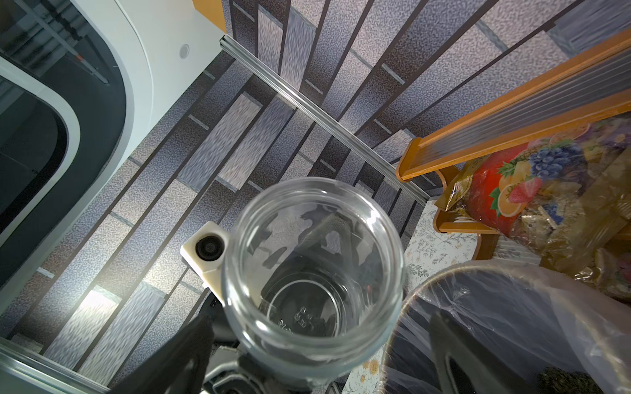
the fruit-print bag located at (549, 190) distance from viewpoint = 0.292 m
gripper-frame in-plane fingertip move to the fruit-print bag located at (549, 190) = right: 0.304 m, then down: 0.034 m
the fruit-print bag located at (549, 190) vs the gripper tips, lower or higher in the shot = higher
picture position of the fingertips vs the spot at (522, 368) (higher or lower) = higher
